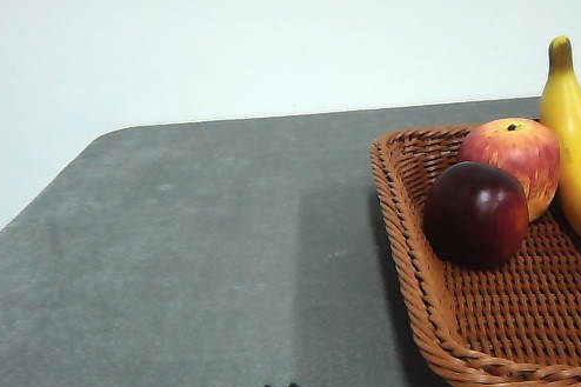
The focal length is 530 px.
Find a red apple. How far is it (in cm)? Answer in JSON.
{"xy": [520, 145], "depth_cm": 35.3}
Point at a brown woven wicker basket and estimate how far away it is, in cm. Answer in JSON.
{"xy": [540, 337], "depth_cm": 29.2}
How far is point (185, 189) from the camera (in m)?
0.531
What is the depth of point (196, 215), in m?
0.478
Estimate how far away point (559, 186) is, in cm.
37.5
